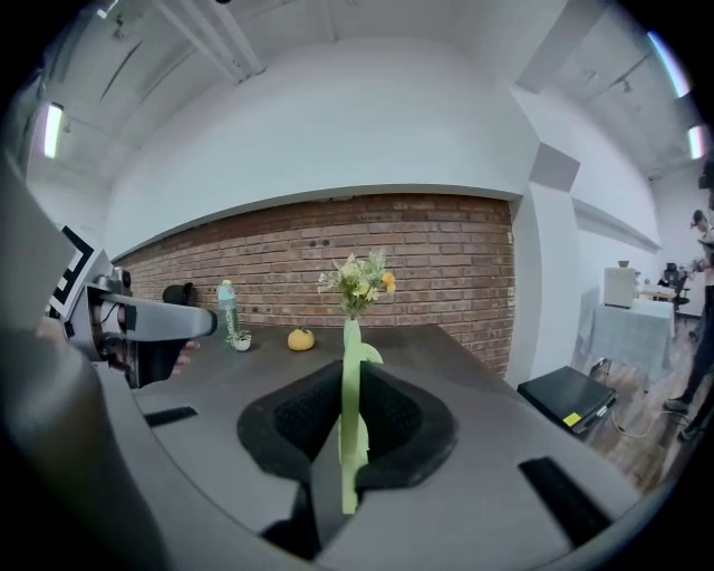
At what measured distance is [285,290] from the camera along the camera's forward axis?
890 millimetres

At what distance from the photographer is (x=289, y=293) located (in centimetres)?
88.8

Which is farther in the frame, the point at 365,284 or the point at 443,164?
the point at 443,164

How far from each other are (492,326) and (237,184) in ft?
5.391

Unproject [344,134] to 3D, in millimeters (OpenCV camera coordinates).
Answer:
(-50, -735, 693)

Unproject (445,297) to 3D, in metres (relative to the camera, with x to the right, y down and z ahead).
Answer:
(0.471, 0.088, 0.803)

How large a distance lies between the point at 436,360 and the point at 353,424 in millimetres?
477

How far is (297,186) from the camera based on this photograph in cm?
72.6

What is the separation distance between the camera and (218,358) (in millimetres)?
473

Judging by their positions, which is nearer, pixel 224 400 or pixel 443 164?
pixel 224 400

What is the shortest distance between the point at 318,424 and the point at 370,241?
2.676 feet

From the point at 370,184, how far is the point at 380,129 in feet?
1.089

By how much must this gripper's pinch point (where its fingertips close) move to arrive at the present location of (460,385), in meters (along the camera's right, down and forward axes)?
(0.265, 0.203, 0.225)

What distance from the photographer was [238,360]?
18.89 inches

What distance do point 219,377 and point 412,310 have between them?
0.830m

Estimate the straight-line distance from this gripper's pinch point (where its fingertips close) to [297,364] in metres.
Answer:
0.471

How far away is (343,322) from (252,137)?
4.025 feet

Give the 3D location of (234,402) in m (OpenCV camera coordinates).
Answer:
(-0.273, 0.280, 0.287)

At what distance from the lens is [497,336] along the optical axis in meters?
0.772

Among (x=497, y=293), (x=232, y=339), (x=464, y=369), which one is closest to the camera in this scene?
(x=464, y=369)

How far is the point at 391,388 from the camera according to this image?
3.03 inches

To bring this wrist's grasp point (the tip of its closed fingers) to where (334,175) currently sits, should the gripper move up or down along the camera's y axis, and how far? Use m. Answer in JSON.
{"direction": "up", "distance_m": 0.538}

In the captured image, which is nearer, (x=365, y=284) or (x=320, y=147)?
(x=365, y=284)

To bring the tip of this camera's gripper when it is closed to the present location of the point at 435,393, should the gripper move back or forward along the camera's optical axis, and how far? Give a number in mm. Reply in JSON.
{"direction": "forward", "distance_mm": 214}

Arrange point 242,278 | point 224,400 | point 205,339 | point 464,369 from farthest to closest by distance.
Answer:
point 242,278 → point 205,339 → point 464,369 → point 224,400

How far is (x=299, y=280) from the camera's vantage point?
34.63 inches

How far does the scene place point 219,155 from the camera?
0.774 metres
